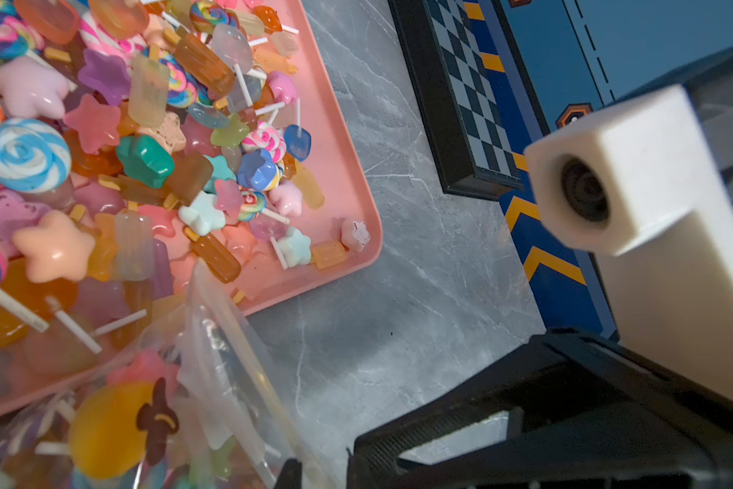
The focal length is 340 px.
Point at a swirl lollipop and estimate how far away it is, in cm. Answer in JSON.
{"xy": [27, 161], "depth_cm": 12.7}
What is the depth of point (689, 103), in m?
0.075
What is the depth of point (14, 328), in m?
0.120
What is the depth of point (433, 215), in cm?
36.2
